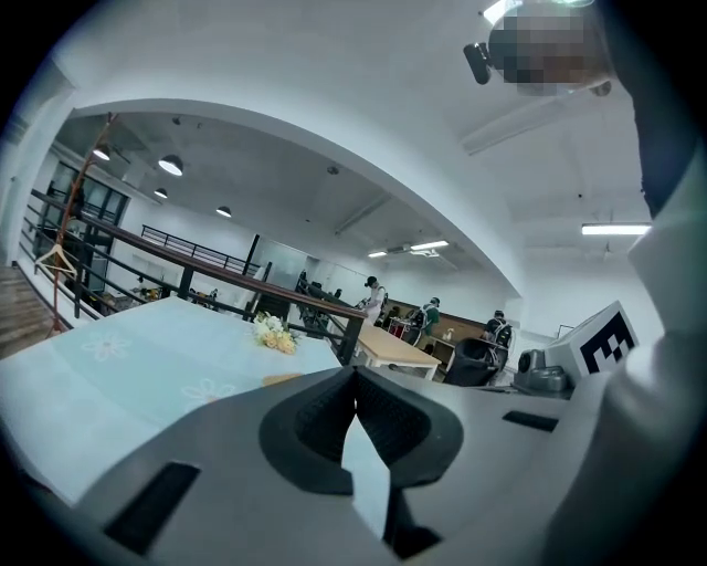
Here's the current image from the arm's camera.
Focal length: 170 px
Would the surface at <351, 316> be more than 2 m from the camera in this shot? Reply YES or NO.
NO.

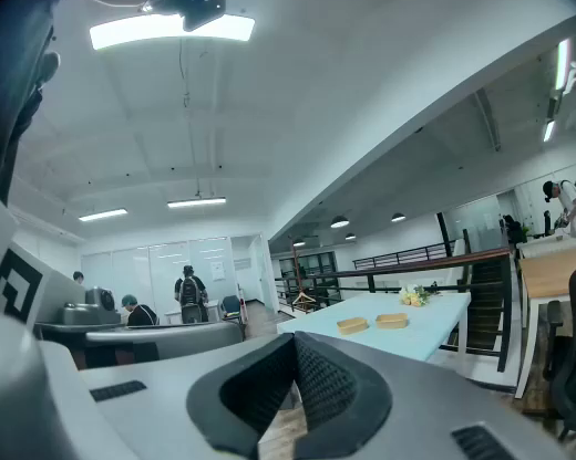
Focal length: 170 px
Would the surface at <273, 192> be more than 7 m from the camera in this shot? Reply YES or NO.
NO.

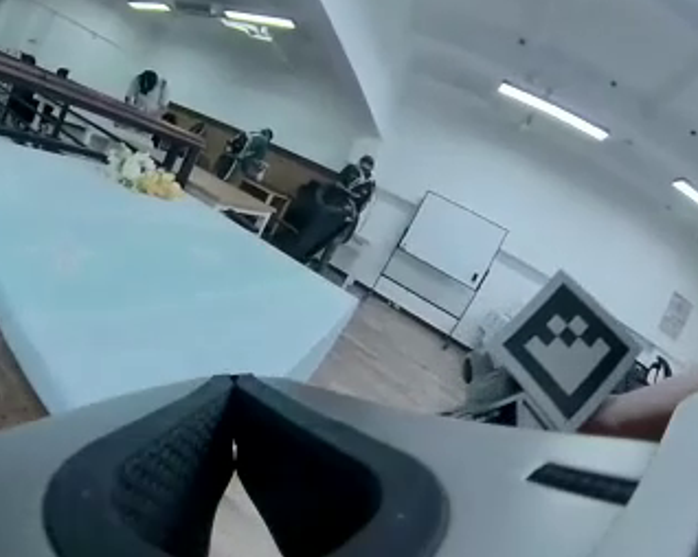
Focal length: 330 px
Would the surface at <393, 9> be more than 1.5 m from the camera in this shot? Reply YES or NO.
YES.

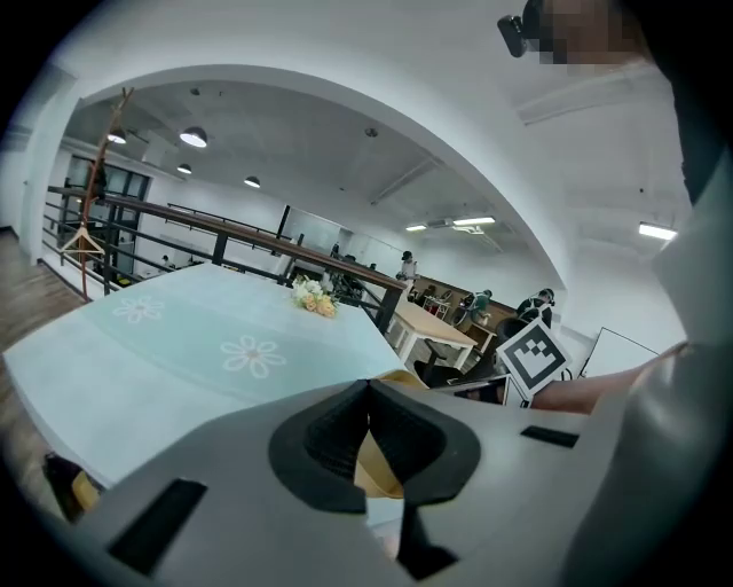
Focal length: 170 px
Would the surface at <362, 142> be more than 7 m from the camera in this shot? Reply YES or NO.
NO.

